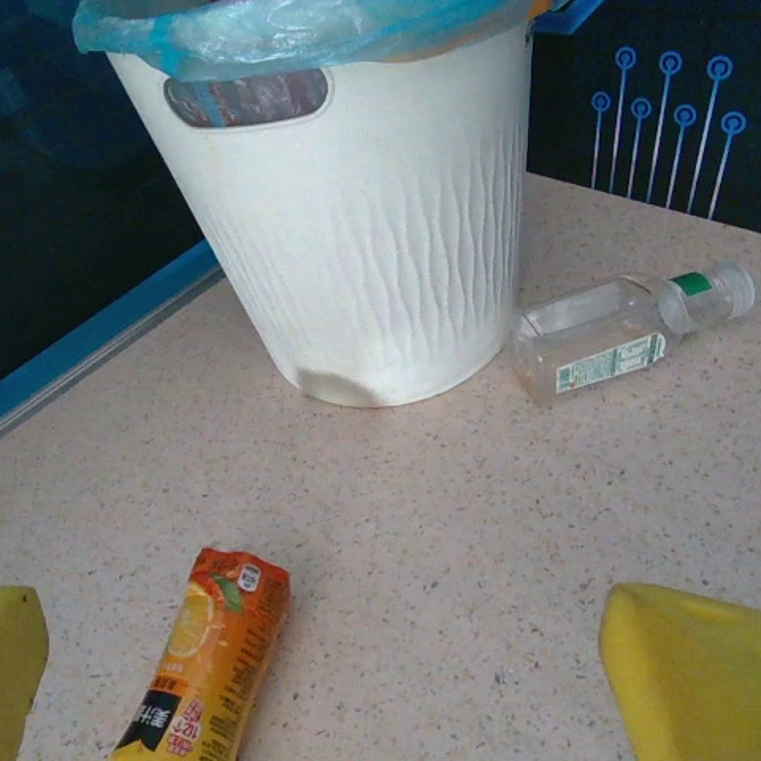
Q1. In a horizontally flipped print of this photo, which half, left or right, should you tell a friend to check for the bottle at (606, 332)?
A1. Left

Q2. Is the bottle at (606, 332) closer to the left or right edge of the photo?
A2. Right

